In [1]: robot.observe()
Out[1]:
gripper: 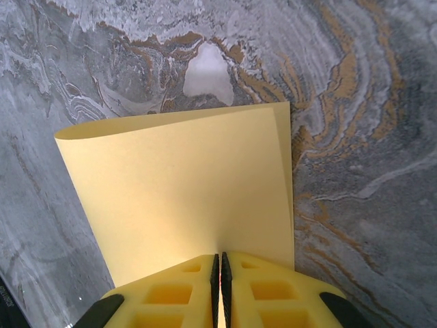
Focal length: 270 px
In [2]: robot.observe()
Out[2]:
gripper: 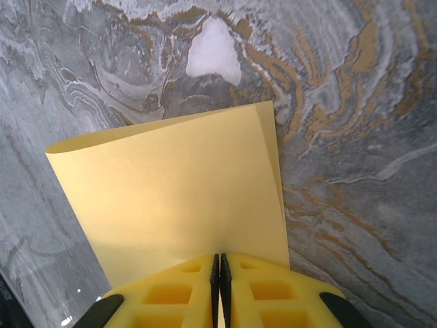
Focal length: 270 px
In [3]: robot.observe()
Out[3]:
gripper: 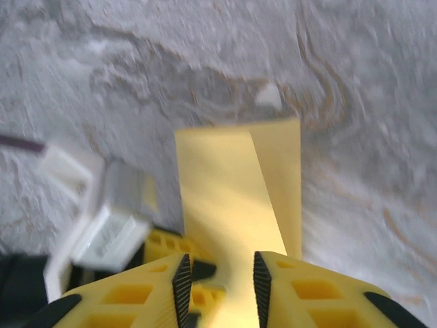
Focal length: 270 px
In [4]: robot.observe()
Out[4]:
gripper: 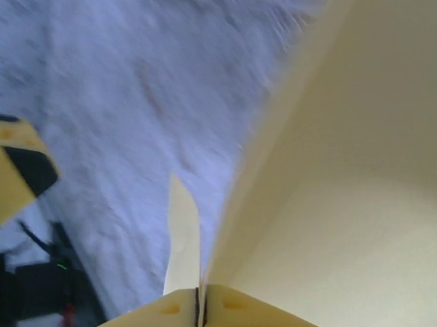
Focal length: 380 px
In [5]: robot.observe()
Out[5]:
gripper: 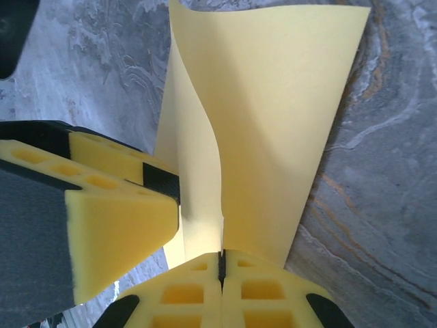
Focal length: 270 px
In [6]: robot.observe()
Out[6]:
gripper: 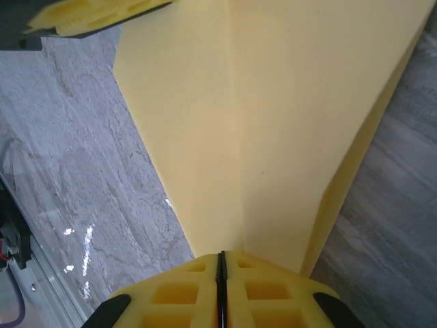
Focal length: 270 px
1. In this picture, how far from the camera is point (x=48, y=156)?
About 8.2 inches
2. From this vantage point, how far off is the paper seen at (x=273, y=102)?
About 2.9 inches
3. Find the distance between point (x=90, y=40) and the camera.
About 5.3 inches
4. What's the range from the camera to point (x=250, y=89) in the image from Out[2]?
About 3.0 inches
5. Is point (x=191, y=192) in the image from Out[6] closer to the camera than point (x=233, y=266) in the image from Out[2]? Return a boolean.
False
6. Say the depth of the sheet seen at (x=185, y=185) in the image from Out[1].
About 3.7 inches
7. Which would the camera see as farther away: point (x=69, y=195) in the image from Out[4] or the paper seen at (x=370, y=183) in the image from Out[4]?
Point (x=69, y=195) in the image from Out[4]
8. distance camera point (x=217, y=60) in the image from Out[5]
About 4.3 inches
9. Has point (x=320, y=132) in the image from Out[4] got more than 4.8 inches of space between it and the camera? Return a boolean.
True
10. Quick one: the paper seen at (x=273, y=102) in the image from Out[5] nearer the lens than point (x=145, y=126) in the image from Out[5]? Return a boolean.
True
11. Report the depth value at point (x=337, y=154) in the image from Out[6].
About 2.6 inches
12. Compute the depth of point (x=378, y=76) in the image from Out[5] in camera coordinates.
About 2.8 inches
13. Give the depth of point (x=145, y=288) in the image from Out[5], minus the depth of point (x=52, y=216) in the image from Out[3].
-10.8 inches
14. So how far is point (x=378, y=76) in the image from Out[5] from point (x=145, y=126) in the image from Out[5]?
About 4.9 inches
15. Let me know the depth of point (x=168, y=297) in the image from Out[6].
About 2.8 inches
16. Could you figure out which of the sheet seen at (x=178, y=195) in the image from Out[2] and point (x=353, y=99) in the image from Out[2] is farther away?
The sheet seen at (x=178, y=195) in the image from Out[2]
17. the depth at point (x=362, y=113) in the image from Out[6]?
About 2.4 inches
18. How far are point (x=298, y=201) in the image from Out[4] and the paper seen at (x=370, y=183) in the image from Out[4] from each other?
About 1.4 inches
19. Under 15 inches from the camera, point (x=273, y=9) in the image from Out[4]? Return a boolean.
True
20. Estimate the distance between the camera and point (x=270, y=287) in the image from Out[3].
About 2.7 inches
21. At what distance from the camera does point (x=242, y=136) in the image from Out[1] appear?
About 3.1 inches
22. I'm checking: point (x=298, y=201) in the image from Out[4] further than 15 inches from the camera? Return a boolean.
False
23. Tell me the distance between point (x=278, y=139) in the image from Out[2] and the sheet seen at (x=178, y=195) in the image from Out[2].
About 1.6 inches
